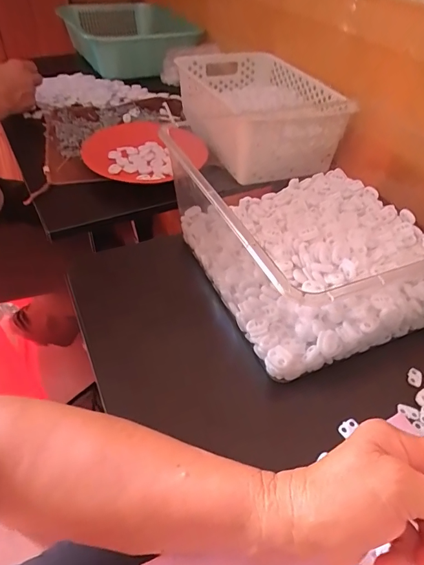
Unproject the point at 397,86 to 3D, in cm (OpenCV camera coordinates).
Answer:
(26.6, -28.0, 56.9)

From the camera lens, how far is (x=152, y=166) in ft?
2.10

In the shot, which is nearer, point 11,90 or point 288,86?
point 11,90

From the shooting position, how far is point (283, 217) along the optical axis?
502mm

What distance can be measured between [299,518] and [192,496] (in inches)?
2.52

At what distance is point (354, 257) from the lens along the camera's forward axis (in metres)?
0.42

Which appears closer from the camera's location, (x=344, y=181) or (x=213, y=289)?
(x=213, y=289)

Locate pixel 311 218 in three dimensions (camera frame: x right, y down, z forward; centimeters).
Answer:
(12.2, -7.8, 48.4)

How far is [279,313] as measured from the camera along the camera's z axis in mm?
394

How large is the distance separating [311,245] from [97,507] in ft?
1.02

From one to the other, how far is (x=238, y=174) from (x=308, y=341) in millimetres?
332

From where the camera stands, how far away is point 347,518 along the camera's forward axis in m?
0.21

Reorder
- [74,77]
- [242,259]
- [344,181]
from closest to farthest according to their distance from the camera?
[242,259], [344,181], [74,77]

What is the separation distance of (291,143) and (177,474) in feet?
1.65

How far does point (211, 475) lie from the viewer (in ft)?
0.81

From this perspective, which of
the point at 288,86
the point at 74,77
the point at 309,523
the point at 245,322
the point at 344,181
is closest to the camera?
the point at 309,523

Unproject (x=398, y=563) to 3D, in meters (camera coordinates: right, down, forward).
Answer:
(0.113, 0.170, 0.240)

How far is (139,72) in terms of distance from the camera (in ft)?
3.28

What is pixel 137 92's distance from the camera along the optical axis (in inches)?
34.29

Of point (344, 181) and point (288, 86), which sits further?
point (288, 86)

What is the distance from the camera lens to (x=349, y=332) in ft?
1.20

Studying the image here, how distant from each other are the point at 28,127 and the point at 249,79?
0.45m

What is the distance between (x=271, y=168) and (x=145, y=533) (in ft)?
1.70
